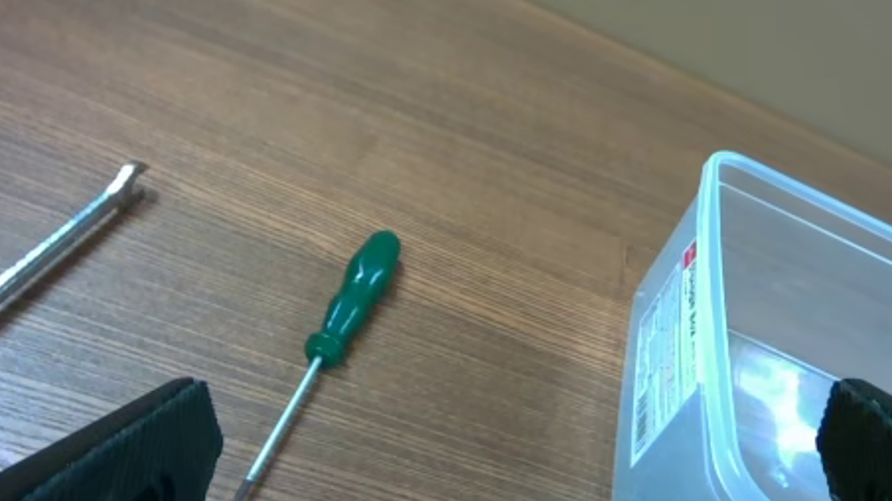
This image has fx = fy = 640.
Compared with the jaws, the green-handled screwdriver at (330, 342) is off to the left.
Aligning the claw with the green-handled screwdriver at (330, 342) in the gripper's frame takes 3.0 inches to the left and 3.8 inches down.
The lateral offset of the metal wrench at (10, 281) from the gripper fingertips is 7.3 inches to the left.
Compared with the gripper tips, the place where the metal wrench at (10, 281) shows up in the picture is higher.
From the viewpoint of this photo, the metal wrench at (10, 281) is 9.0 inches away.
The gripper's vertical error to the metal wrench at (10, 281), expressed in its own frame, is 2.4 inches down.
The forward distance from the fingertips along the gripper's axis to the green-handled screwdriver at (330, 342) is 5.0 inches.
